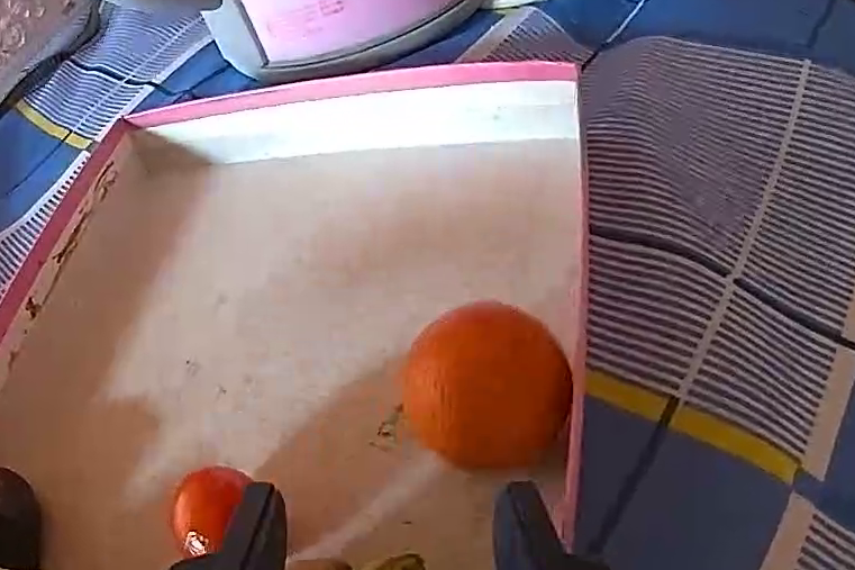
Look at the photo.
[request] In this photo, which edge of the small red tomato at (206, 497) faces toward the small orange at (487, 381): right or left?
[reply] right
[request] From the camera's viewpoint, should the small orange at (487, 381) be moved left or right to close the sideways gap to the small red tomato at (206, 497)?
[reply] left
